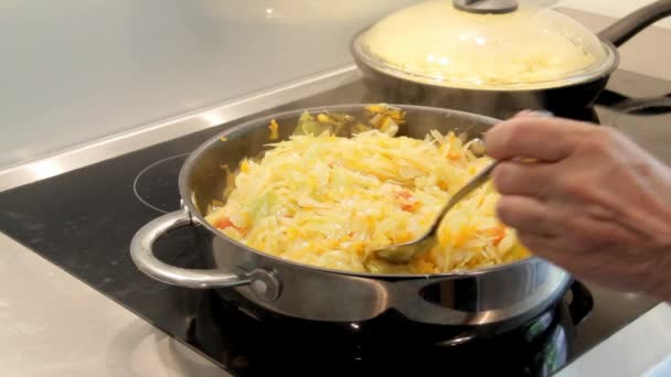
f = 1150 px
how far behind the cooking pot seen at (339, 287), depth-wise, is the yellow food in pot seen at (363, 198) in cm? No need to be exact. Answer in JSON.
=> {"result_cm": 17}
Please report the distance between the lens and the pot handle seen at (172, 271). Answer in cm. No need to be exact. Answer in JSON.
=> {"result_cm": 78}
Between the spot at (236, 154) and the metal spoon, which is nearer the lens? Answer in JSON.
=> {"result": "metal spoon"}
The spot at (424, 302) closer than the spot at (499, 96)? Answer in JSON.
=> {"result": true}
